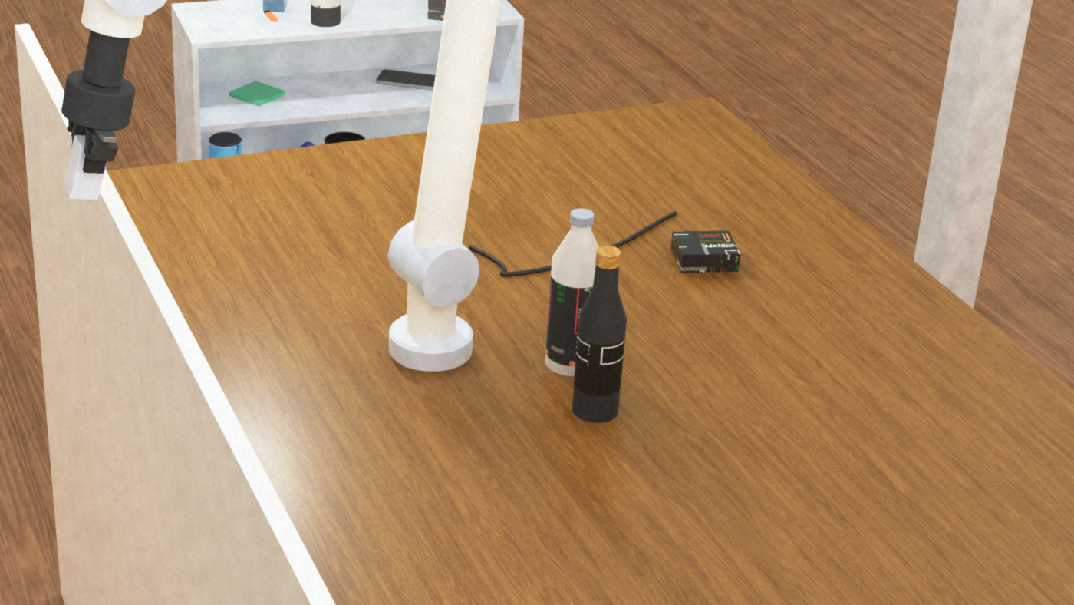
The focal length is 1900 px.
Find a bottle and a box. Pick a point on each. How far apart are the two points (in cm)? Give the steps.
Bottle: at (570, 291), depth: about 245.8 cm
Box: at (705, 251), depth: about 278.8 cm
Offset across the image: about 21.2 cm
Depth offset = 278.8 - 245.8 = 33.0 cm
Distance = sqrt(offset across the image^2 + depth offset^2) = sqrt(21.2^2 + 33.0^2) = 39.2 cm
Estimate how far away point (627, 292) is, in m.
2.73
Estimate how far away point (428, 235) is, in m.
2.44
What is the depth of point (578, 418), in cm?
243.0
